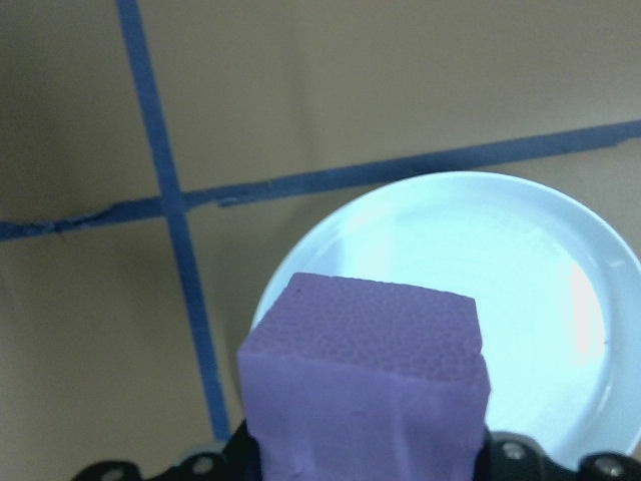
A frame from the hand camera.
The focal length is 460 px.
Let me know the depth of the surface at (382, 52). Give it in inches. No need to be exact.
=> Approximately 8 inches.
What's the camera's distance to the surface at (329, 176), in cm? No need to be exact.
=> 22 centimetres.
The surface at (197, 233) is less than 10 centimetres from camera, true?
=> No
